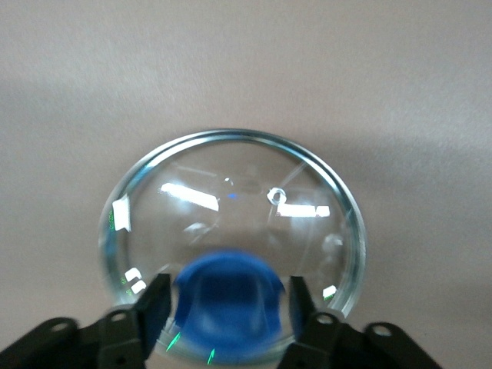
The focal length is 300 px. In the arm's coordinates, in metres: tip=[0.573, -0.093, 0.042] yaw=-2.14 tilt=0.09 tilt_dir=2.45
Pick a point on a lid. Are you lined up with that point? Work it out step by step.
Lid: pixel (231, 245)
Going straight down, the gripper lands at: (229, 300)
Offset right in the image ≈ -0.002 m
Offset up in the image ≈ 0.014 m
Image right, in the arm's axes = (cos(yaw), sin(yaw)) = (cos(-2.14), sin(-2.14)) = (-0.539, -0.842)
Image up, in the arm's axes = (-sin(yaw), cos(yaw)) = (0.842, -0.539)
Move = offset right × image right + offset up × image up = -0.002 × (-0.539, -0.842) + 0.014 × (0.842, -0.539) = (0.013, -0.006) m
Target = tip + move = (0.573, -0.093) + (0.013, -0.006) = (0.586, -0.099) m
Length of the move = √(0.013² + (-0.006)²) = 0.014 m
Lined up (within 0.02 m)? 0.014 < 0.02, so yes
